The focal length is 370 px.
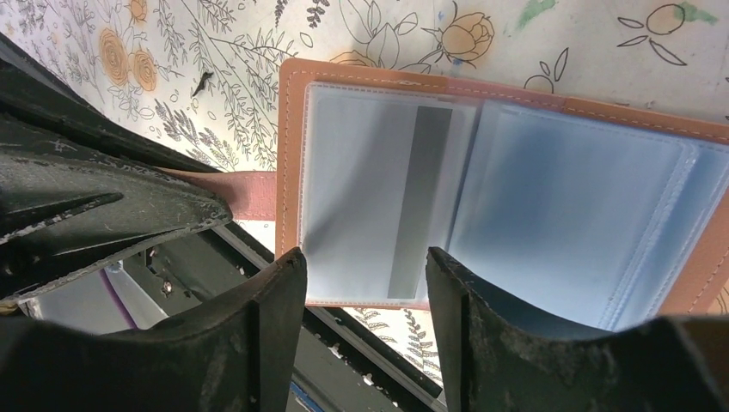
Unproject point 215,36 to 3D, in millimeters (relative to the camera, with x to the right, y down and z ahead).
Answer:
(-85, -97, 206)

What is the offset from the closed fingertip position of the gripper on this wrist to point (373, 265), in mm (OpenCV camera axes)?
(3, 5, 6)

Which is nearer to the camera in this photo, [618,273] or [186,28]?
[618,273]

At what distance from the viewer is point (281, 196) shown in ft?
0.461

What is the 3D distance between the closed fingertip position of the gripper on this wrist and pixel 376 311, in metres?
0.064

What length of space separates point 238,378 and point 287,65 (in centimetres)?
9.6

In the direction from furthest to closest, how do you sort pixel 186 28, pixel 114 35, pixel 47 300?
pixel 47 300 > pixel 114 35 > pixel 186 28

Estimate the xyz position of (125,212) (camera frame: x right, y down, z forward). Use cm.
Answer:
(-8.3, 0.1, 12.6)

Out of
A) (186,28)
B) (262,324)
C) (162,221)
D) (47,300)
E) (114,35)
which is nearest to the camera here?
(262,324)

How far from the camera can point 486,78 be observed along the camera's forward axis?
5.33 inches

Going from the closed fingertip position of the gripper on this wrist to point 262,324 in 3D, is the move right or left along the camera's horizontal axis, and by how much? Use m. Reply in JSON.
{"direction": "left", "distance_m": 0.025}

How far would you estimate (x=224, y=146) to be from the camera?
0.756ft

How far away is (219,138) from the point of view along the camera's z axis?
231mm

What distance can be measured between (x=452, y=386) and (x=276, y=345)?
0.051 m

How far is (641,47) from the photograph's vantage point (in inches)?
4.30

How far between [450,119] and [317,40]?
80 mm

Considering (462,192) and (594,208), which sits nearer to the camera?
(594,208)

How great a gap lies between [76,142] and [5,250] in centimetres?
4.4

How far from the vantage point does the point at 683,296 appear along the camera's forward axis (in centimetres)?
12.2

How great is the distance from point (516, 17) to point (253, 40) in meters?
0.131

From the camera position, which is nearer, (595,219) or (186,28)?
(595,219)

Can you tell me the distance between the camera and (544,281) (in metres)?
0.135

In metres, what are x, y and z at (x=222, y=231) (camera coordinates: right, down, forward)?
(-0.104, 0.015, 0.265)

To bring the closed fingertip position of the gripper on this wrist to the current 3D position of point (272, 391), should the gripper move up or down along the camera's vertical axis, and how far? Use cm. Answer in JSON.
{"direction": "down", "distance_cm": 3.1}

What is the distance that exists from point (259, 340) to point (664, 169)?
123mm

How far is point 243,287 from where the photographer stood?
10.2 cm

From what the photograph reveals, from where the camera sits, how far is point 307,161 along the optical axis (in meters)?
0.135
